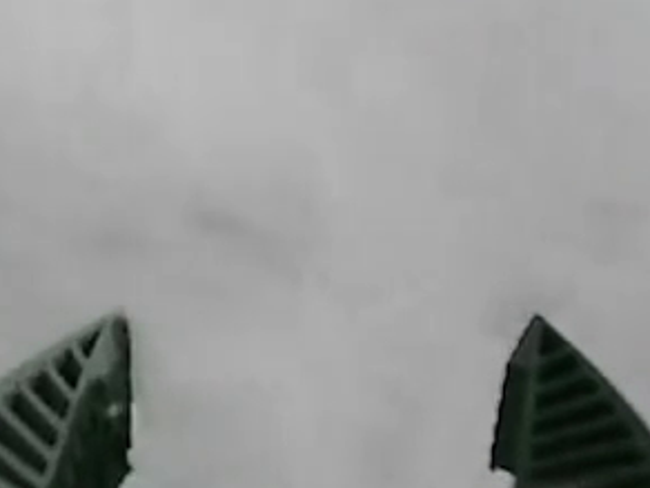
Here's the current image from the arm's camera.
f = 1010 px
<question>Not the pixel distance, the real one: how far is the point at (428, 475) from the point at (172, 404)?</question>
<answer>approximately 1.5 inches</answer>
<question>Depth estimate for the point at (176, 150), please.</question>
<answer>approximately 5.9 inches</answer>
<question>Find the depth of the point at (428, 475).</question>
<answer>approximately 6.1 inches</answer>
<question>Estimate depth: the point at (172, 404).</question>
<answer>approximately 5.8 inches</answer>
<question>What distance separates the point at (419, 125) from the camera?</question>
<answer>approximately 6.2 inches</answer>
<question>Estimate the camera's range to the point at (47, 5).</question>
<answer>approximately 5.7 inches</answer>
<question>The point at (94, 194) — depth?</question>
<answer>approximately 5.7 inches</answer>
